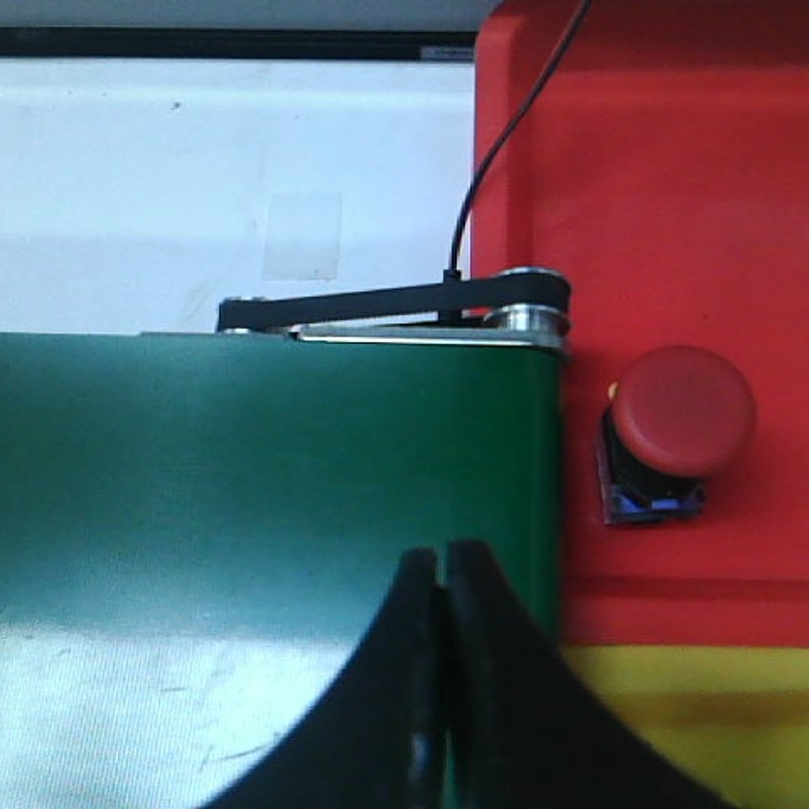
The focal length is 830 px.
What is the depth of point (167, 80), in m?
0.373
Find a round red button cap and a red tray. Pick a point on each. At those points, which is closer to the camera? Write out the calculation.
Round red button cap: pixel (685, 412), depth ≈ 22.8 cm
Red tray: pixel (749, 177), depth ≈ 33.7 cm
Comparison: 22.8 < 33.7
Closer to the camera: round red button cap
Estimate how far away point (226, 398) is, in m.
0.240
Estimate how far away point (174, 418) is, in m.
0.239
